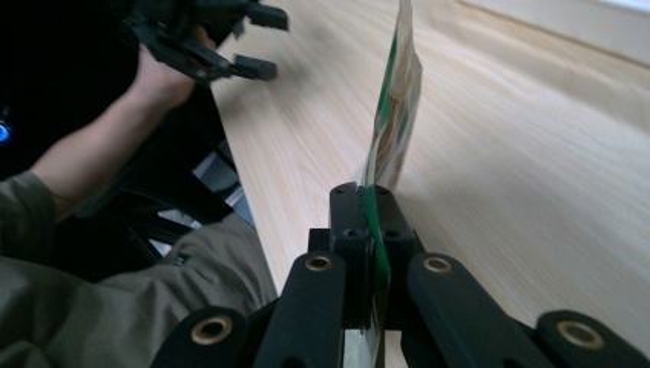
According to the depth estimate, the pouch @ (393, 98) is 10.7 centimetres from the camera.
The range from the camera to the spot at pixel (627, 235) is 15.4 centimetres.
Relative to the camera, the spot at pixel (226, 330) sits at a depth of 5.5 centimetres.
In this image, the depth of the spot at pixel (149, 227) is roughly 146.8 centimetres.
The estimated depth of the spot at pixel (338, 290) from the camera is 6.3 centimetres.
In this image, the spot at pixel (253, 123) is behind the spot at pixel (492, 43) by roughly 15.9 centimetres.
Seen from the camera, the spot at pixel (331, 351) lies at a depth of 4.9 centimetres.
